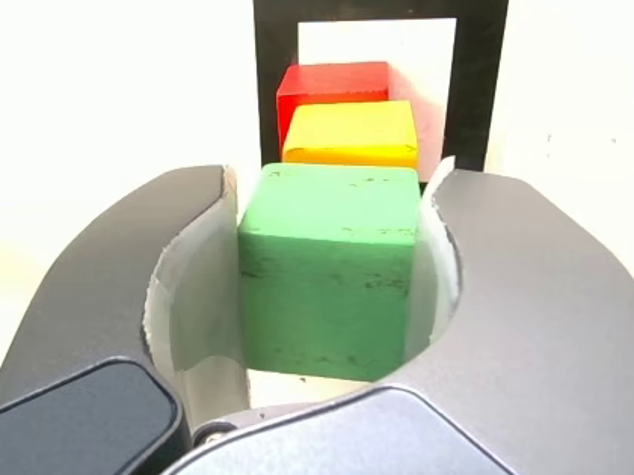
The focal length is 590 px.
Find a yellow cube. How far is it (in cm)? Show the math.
Position in the image: (350, 134)
Endpoints: (287, 134), (415, 134)
Span in pixels = 415 - 287 = 128 px
Physical span ≈ 3.9 cm
Depth = focal length · physical span / span in pixels = 590 · 3.9 / 128 = 18.0 cm
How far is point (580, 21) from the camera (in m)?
0.219
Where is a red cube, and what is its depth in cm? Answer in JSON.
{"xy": [334, 82], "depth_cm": 22.2}
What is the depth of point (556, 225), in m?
0.086
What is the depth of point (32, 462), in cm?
6.4
